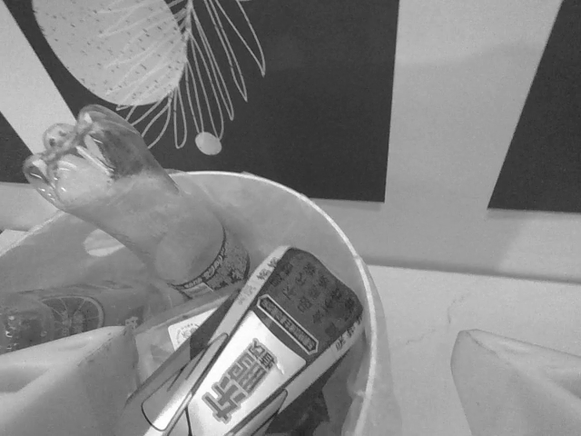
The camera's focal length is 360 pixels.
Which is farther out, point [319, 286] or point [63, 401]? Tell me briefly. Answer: point [319, 286]
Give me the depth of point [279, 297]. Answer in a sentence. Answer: Its depth is about 6.7 inches.
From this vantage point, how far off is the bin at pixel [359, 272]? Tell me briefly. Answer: 7.8 inches from the camera.
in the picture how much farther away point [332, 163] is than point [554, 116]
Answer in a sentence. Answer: I'd say 4.0 inches.
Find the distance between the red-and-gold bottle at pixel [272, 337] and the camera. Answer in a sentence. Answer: That's 6.2 inches.
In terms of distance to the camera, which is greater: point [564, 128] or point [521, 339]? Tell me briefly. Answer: point [521, 339]
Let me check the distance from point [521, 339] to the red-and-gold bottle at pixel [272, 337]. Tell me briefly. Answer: Just about 17.0 inches.
